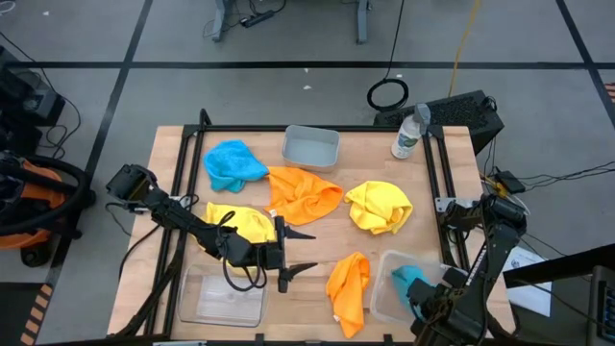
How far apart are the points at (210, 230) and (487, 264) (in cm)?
59.2
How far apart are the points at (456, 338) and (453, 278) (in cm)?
16.6
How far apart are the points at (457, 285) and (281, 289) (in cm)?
41.7
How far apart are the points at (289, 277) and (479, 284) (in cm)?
39.5
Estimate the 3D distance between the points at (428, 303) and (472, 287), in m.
0.16
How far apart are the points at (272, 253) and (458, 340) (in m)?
0.41
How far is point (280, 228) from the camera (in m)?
0.72
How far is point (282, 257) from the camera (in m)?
0.75
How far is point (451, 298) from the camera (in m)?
0.59
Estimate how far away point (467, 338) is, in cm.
55.1
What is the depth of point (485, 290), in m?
0.56
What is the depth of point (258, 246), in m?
0.72
